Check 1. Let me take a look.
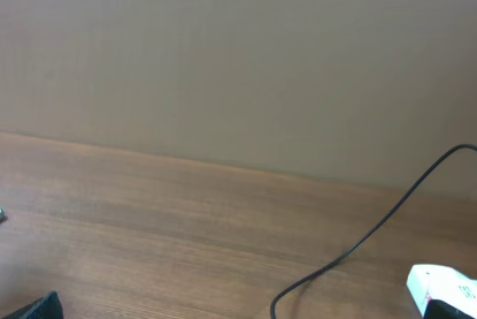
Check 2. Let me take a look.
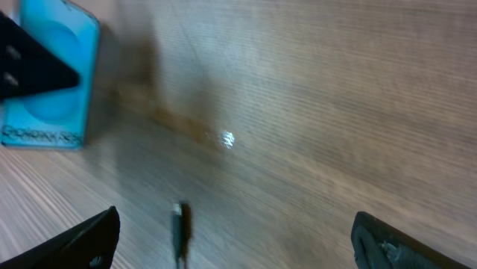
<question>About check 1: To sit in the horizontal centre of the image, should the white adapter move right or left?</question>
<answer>left</answer>
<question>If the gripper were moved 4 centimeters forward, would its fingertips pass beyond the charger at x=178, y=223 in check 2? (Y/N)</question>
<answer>N.</answer>
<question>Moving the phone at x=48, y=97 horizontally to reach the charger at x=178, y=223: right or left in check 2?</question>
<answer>right</answer>
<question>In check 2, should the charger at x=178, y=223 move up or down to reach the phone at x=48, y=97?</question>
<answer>up</answer>
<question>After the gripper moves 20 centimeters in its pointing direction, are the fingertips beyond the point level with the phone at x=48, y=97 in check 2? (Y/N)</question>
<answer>Y.</answer>
